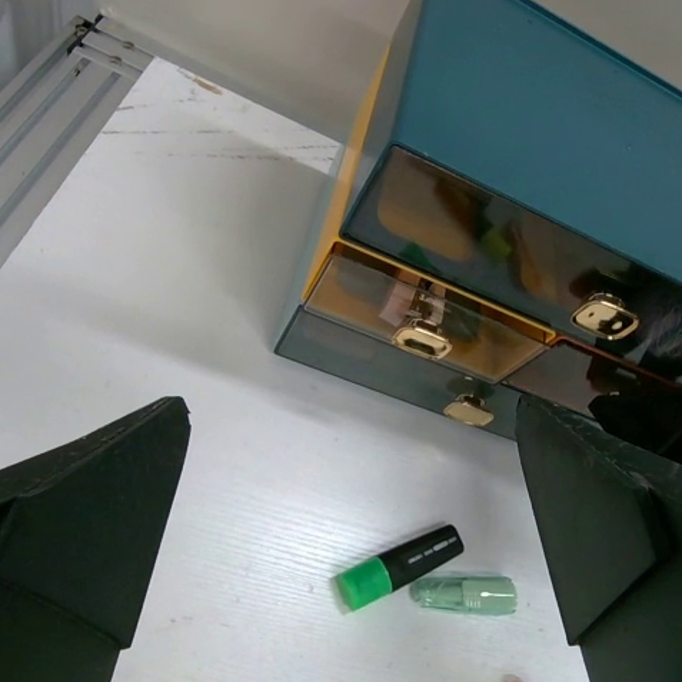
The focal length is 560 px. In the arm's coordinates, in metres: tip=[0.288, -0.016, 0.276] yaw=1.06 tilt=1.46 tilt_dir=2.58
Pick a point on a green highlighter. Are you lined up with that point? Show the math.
Green highlighter: pixel (389, 571)
Spot straight below the gripper: (198, 577)
Gap right in the image ≈ 0.128 m
Gap up in the image ≈ 0.010 m
Image right, in the arm's axes = (cos(yaw), sin(yaw)) = (cos(1.06), sin(1.06)) = (0.489, 0.872)
Image up, in the arm's axes = (-sin(yaw), cos(yaw)) = (-0.872, 0.489)
Move = gap right · image right + gap up · image up = 0.128 · (0.489, 0.872) + 0.010 · (-0.872, 0.489) = (0.054, 0.117) m
Goal = tip + move = (0.288, -0.016) + (0.054, 0.117) = (0.342, 0.101) m
Distance to move = √(0.054² + 0.117²) = 0.129 m
Lined up (within 0.02 m)? 0.129 ≥ 0.02, so no
